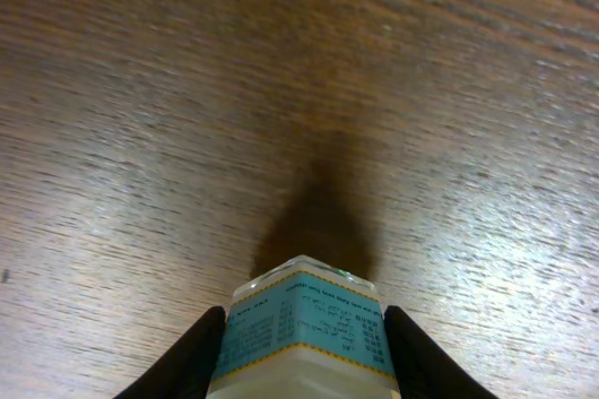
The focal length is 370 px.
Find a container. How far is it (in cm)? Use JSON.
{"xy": [304, 348], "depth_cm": 7.1}
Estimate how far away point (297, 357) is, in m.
0.07
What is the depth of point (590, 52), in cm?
6.8
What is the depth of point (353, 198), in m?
0.09
